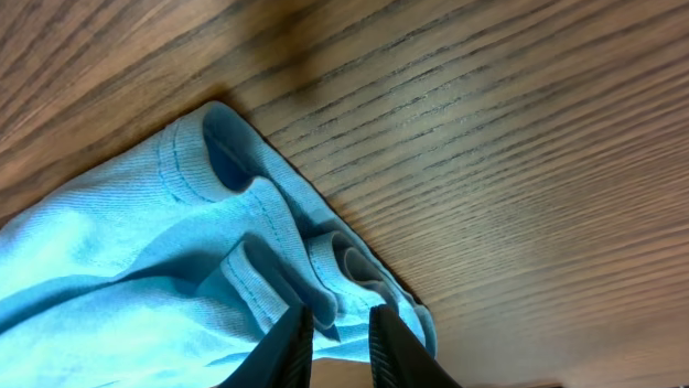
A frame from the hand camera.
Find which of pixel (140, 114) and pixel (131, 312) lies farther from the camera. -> Pixel (131, 312).
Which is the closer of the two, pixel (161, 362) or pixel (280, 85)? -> Pixel (280, 85).
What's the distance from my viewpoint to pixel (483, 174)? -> 12.4 cm.
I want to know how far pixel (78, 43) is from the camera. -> 8.9 cm.
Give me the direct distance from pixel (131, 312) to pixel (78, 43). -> 10.2 cm.
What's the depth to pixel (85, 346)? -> 15.7 cm.
